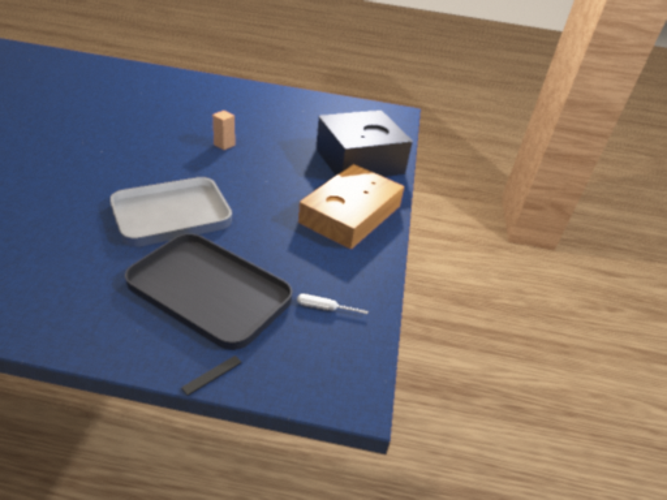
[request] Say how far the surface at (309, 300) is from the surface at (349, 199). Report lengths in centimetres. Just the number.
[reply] 21.1
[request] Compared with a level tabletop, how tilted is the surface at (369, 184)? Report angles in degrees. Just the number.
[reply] 0
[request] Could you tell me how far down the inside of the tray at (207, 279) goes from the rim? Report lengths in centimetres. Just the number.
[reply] 1.3
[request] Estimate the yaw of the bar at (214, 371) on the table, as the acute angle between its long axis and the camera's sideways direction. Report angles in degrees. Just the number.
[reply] 43
